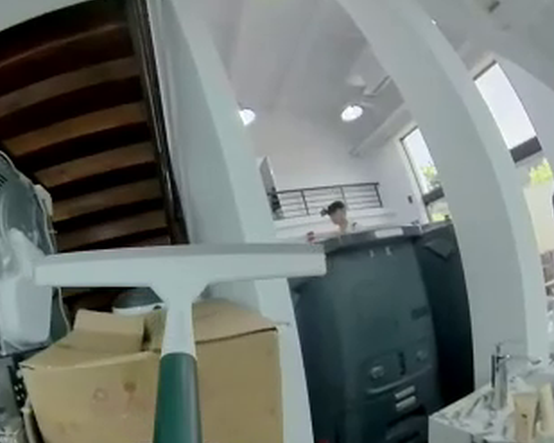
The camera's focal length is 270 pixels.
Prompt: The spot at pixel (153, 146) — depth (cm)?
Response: Depth: 168.5 cm.

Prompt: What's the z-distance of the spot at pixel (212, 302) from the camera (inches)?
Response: I'd say 35.4 in.

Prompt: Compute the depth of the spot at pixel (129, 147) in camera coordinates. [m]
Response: About 1.640 m from the camera.

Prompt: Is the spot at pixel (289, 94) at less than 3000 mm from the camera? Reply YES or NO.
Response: NO

